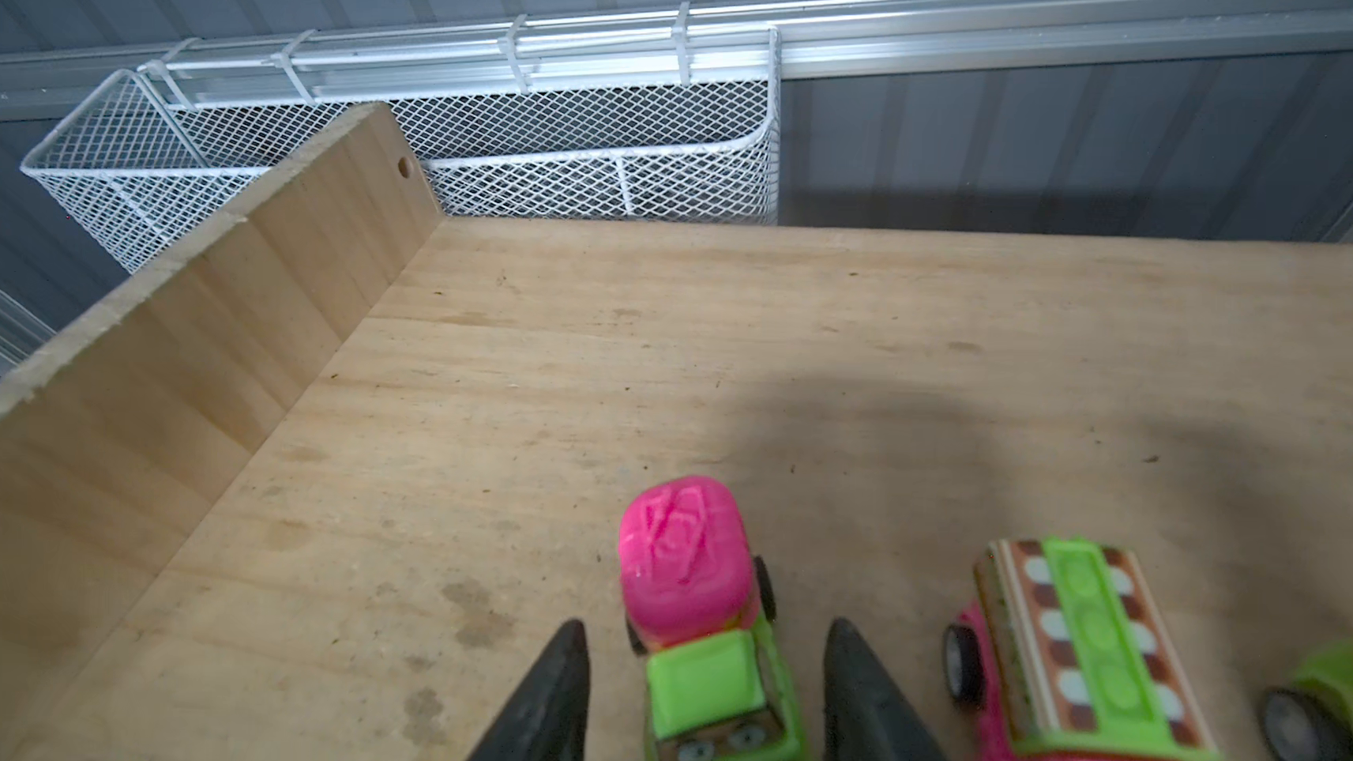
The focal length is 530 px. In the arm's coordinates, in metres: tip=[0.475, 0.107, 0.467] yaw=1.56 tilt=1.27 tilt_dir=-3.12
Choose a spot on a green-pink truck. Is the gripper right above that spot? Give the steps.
Green-pink truck: at (708, 662)
Where the gripper would land: (701, 646)
Gap right in the picture ≈ 0.002 m
Gap up in the picture ≈ -0.004 m
Picture right, in the arm's axes = (cos(yaw), sin(yaw)) = (cos(1.56), sin(1.56)) = (0.011, 1.000)
Picture up, in the arm's axes = (-sin(yaw), cos(yaw)) = (-1.000, 0.011)
Move = gap right × picture right + gap up × picture up = 0.002 × (0.011, 1.000) + (-0.004) × (-1.000, 0.011) = (0.004, 0.002) m
New position = tip + move = (0.475, 0.107) + (0.004, 0.002) = (0.479, 0.109) m
Length of the move = √(0.004² + 0.002²) = 0.004 m
Lined up (within 0.02 m)? 0.004 < 0.02, so yes
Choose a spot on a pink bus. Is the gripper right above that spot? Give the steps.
Pink bus: at (1084, 702)
Where the gripper would land: (701, 646)
Gap right in the picture ≈ 0.058 m
Gap up in the picture ≈ -0.011 m
Picture right, in the arm's axes = (cos(yaw), sin(yaw)) = (cos(1.56), sin(1.56)) = (0.011, 1.000)
Picture up, in the arm's axes = (-sin(yaw), cos(yaw)) = (-1.000, 0.011)
Move = gap right × picture right + gap up × picture up = 0.058 × (0.011, 1.000) + (-0.011) × (-1.000, 0.011) = (0.012, 0.058) m
New position = tip + move = (0.475, 0.107) + (0.012, 0.058) = (0.487, 0.165) m
Length of the move = √(0.012² + 0.058²) = 0.059 m
Lined up (within 0.02 m)? 0.059 ≥ 0.02, so no
